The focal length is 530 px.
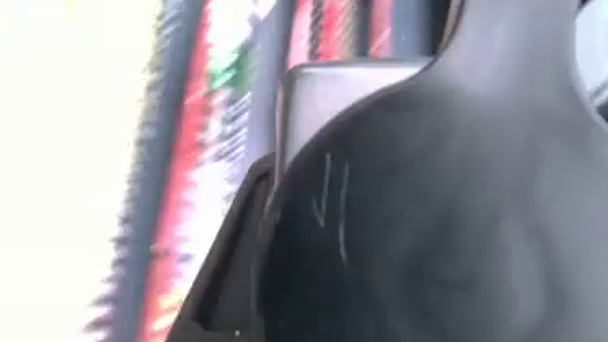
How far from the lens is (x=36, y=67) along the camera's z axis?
698mm

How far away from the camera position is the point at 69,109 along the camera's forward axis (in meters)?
0.51

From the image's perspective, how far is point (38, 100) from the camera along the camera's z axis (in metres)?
0.68

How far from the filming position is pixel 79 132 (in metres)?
0.51

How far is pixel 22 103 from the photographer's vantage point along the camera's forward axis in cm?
67.4
